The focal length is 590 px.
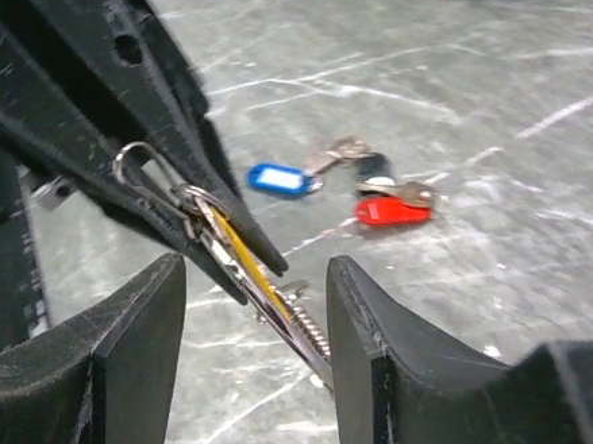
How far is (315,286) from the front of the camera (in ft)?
1.175

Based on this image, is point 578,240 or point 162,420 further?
point 578,240

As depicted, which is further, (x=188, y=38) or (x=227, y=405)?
(x=188, y=38)

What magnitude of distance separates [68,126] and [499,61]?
14.68 inches

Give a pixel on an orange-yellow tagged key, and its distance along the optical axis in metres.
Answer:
(247, 258), 0.174 metres

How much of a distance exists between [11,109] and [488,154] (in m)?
0.316

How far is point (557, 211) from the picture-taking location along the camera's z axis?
361mm

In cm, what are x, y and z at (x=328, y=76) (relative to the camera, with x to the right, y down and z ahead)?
(2.6, -11.9, 47.2)

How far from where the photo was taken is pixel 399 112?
43.4 centimetres

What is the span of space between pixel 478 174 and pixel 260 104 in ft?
0.588

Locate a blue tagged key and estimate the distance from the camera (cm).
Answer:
(280, 180), 40.5 cm

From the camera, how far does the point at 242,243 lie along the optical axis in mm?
175

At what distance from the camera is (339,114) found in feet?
1.457

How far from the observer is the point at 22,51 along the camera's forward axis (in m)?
0.157

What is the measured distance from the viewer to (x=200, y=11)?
56.3 cm

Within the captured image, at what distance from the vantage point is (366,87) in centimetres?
45.7

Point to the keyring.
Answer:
[154, 168]

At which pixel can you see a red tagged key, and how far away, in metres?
(393,212), 0.372 metres

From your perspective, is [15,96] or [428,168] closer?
[15,96]

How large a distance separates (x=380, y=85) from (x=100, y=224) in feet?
0.772

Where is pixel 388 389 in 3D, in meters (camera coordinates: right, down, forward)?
(0.011, 0.021, 0.075)
